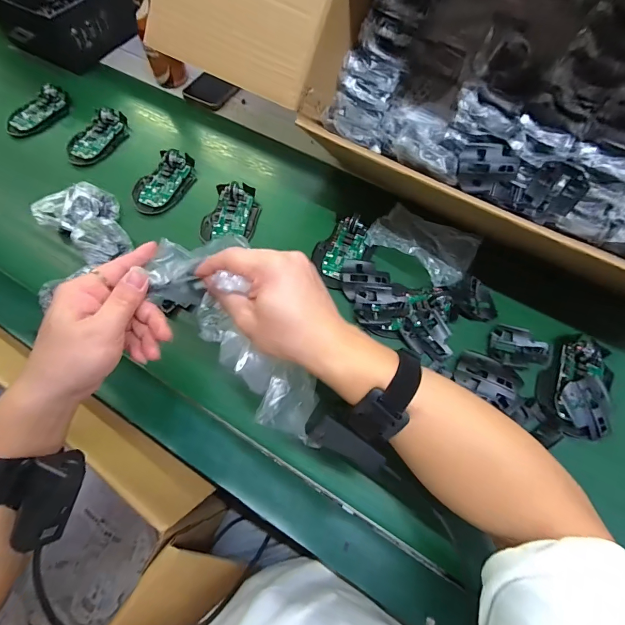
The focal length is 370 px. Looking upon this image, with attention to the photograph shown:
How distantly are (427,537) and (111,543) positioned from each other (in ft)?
1.669

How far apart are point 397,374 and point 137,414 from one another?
0.989 ft

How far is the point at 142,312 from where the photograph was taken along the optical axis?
1.030 feet

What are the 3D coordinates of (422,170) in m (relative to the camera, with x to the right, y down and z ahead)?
(0.128, -0.167, 0.428)

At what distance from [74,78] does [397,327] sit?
0.711 m

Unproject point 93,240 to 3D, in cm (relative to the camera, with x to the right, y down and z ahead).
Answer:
(-28.2, -9.3, 46.4)

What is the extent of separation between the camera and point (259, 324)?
27.8cm

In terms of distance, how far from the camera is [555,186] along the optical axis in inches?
16.29

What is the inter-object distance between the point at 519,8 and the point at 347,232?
31.6 centimetres

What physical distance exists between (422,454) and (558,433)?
0.717ft

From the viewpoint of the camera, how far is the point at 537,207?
42.4cm

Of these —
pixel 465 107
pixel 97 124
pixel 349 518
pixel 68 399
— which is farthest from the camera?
pixel 97 124

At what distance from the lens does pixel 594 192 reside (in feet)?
1.308

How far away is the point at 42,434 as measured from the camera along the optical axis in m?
0.286

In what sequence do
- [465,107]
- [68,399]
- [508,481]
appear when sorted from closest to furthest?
[508,481], [68,399], [465,107]

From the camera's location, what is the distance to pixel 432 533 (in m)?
0.374

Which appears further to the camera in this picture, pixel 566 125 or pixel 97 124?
pixel 97 124

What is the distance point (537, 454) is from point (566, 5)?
0.473 m

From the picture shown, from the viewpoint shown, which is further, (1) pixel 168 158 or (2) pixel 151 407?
(1) pixel 168 158

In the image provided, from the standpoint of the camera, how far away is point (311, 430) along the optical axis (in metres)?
0.314

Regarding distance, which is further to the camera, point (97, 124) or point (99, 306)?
point (97, 124)

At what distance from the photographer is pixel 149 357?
0.322 metres

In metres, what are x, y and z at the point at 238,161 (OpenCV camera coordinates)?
(-0.118, -0.239, 0.573)
